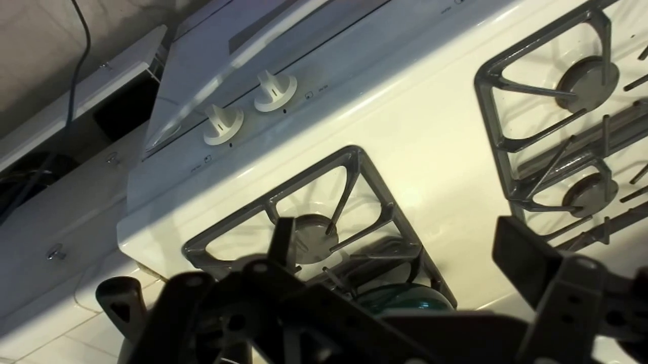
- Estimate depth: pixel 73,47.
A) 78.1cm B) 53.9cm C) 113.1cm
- C) 113.1cm
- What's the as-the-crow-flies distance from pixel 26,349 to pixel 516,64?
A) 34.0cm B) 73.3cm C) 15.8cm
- B) 73.3cm
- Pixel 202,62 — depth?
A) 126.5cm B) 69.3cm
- B) 69.3cm
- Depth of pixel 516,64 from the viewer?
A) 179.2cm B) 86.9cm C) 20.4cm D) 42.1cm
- D) 42.1cm
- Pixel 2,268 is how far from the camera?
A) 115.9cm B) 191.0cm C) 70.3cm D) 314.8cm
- C) 70.3cm
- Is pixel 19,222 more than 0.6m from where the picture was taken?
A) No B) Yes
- B) Yes
